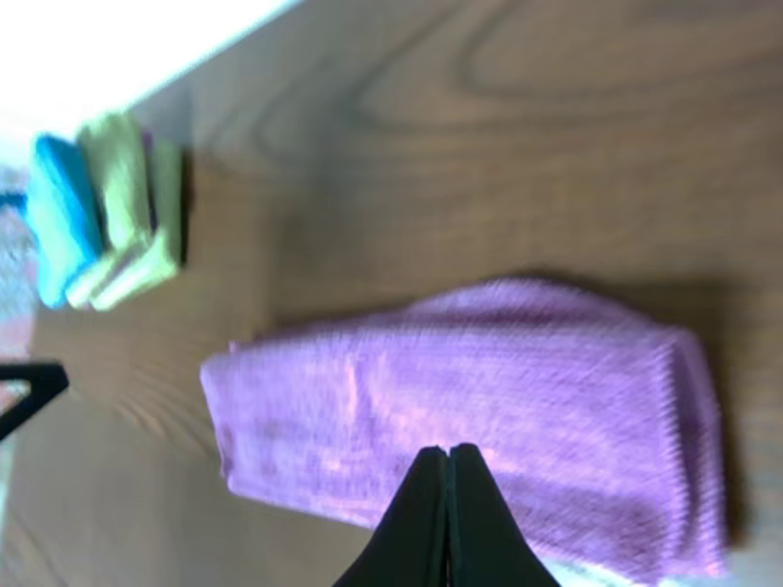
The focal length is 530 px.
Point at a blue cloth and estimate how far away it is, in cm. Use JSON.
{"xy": [61, 196], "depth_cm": 43.9}
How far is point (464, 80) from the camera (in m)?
0.277
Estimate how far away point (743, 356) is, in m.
0.177
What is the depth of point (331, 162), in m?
0.345
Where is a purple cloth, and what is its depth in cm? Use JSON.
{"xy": [517, 367], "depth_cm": 19.5}
